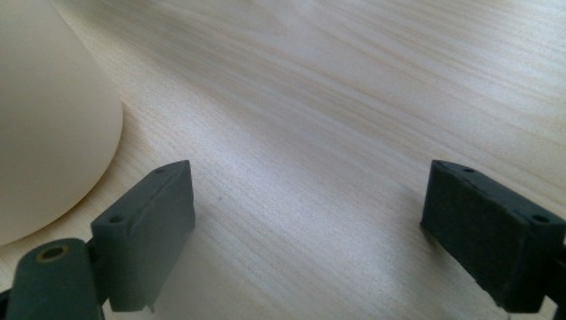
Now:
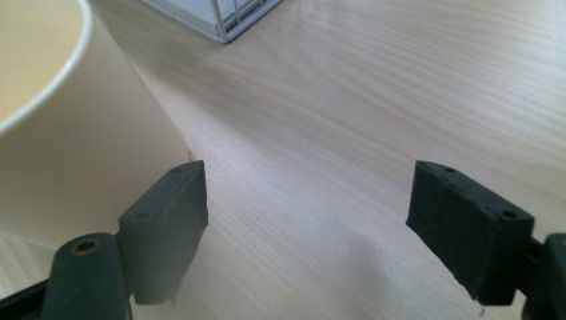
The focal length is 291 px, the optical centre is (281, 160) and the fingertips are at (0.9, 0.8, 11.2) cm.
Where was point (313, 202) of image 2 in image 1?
[296, 175]
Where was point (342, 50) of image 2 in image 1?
out of view
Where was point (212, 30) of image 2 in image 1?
out of view
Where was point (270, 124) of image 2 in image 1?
[239, 79]
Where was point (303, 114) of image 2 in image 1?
[283, 66]
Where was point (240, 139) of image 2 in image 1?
[199, 96]
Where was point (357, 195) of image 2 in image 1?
[354, 166]
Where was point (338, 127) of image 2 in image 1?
[328, 82]
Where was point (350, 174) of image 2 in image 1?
[345, 139]
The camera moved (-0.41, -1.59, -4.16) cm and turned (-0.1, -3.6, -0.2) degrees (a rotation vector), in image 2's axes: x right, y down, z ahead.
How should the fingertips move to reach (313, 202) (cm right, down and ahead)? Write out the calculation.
In image 1: (296, 175)
Lens distortion: small
With the camera's turn undone = (296, 175) rotated by (0.1, 3.6, 0.2) degrees = (314, 175)
Shift in y = 175 - 202 = -27 px
Pixels from centre = 175 - 160 = 15 px
Depth = (focal length × move down - pixels from centre × move ahead) / shift = (291 × (-1.59) - 15 × (-4.16)) / (-27) = (-462.69 - (-62.4)) / (-27) = -400.29 / (-27) = 14.8 cm
Right of the camera = (x - centre x) × depth / focal length = (313 - 281) × 14.8 / 291 = 1.6 cm
Down from the camera = (y - centre y) × depth / focal length = (202 - 160) × 14.8 / 291 = 2.1 cm
From the fingertips = (right, down, depth) - fingertips = (1.6, 2.1, 14.8) - (0.9, 0.8, 11.2) = (0.7, 1.3, 3.6) cm
Is that point where the fingertips would close? no
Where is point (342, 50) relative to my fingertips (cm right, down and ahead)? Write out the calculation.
In image 1: out of view, so can't triangulate
Estimated depth ≈ 20.3 cm
Right of the camera = (x - centre x) × depth / focal length = (342 - 281) × 20.3 / 291 = 4.3 cm
Down from the camera = (y - centre y) × depth / focal length = (50 - 160) × 20.3 / 291 = -7.7 cm
From the fingertips = (right, down, depth) - fingertips = (4.3, -7.7, 20.3) - (0.9, 0.8, 11.2) = (3.4, -8.5, 9.1) cm
Is that point where the fingertips would close? no
